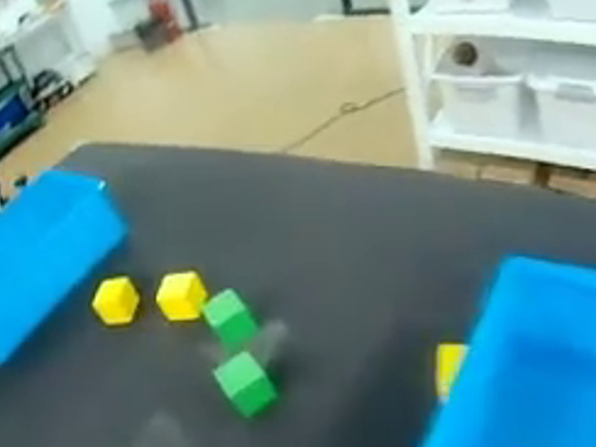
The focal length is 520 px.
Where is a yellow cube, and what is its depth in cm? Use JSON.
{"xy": [184, 294], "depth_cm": 42.5}
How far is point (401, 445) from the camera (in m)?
0.320
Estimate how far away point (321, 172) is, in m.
0.558
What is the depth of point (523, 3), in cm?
128.6
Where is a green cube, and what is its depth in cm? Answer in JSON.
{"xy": [243, 379], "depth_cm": 34.8}
